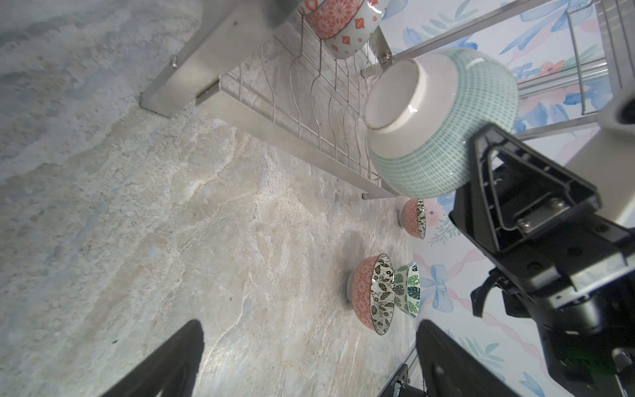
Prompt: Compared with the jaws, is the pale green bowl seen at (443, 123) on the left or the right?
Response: right

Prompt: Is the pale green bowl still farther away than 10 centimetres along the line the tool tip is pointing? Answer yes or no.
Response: no

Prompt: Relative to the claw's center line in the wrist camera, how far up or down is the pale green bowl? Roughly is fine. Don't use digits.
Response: up by seven centimetres

